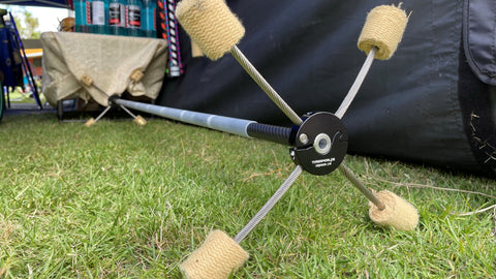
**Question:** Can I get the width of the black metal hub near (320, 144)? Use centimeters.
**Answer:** 6.6 cm

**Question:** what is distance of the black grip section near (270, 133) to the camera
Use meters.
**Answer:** 0.602 m

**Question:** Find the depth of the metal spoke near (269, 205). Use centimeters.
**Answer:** 58.0 cm

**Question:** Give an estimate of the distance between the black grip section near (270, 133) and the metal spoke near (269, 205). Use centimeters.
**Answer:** 9.3 cm

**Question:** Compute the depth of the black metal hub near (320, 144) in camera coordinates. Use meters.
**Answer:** 0.575 m

